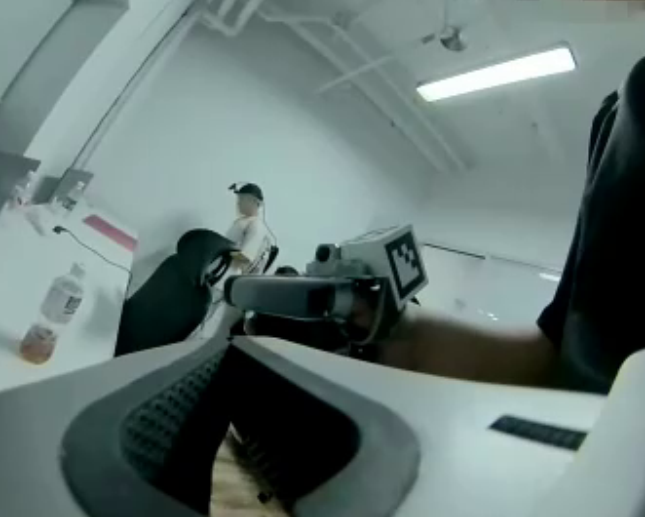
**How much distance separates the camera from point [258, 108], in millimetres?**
2562 millimetres

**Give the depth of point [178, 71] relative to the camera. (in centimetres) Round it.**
203 centimetres

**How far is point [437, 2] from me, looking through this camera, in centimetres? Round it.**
192 centimetres

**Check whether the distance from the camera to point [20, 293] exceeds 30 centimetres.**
Yes

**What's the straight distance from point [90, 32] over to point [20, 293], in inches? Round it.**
42 inches

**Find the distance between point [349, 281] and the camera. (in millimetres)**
276 millimetres

